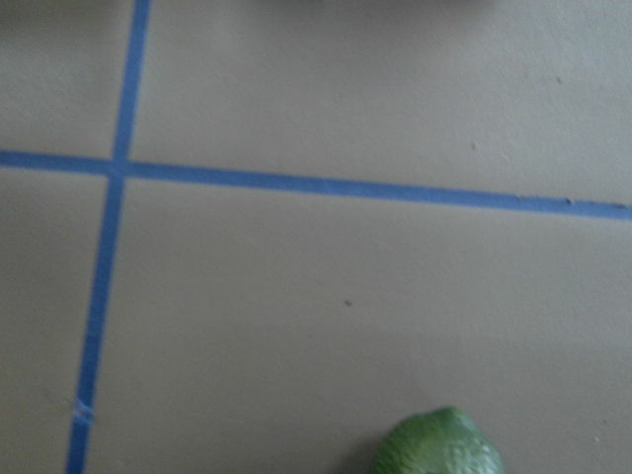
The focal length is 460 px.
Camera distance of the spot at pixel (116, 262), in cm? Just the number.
25.5
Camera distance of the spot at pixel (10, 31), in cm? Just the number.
26.8
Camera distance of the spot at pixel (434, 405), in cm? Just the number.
25.6
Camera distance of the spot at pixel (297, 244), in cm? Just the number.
26.2
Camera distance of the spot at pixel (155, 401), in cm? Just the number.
24.7
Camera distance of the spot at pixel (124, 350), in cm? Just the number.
24.9
